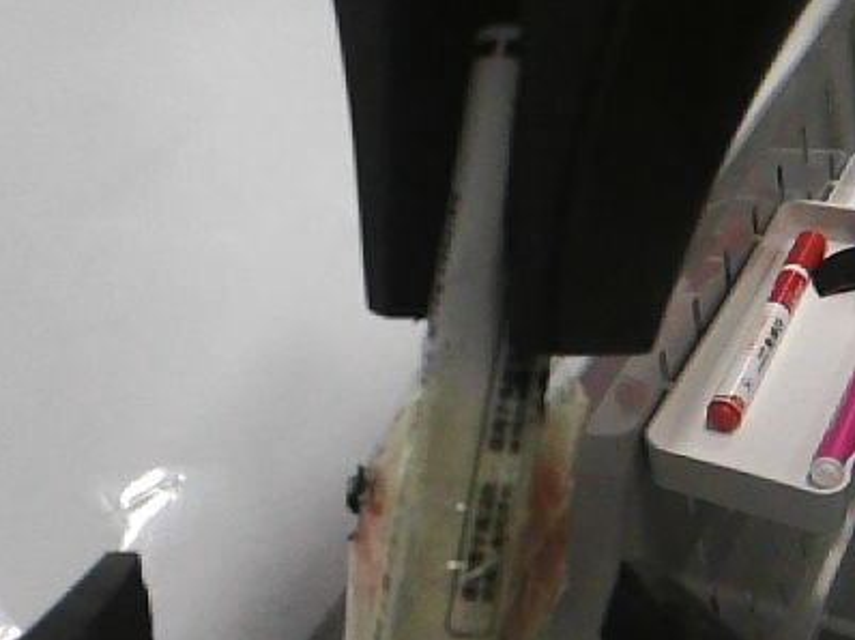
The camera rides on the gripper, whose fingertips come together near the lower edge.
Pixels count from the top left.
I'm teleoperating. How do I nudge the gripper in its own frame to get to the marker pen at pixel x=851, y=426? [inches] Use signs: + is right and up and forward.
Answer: 8.1, -4.9, 12.1
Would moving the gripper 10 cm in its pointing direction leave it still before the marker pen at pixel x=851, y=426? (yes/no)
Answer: yes
